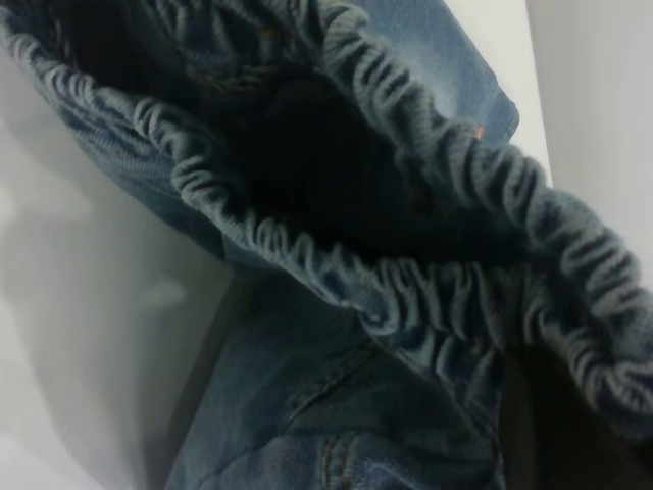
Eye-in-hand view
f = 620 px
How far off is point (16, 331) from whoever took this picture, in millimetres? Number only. 232
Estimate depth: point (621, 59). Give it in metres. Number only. 0.609
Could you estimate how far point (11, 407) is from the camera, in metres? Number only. 0.239
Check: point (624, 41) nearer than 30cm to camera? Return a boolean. false
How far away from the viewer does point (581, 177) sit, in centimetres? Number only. 75.0
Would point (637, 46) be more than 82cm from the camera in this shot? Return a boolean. false
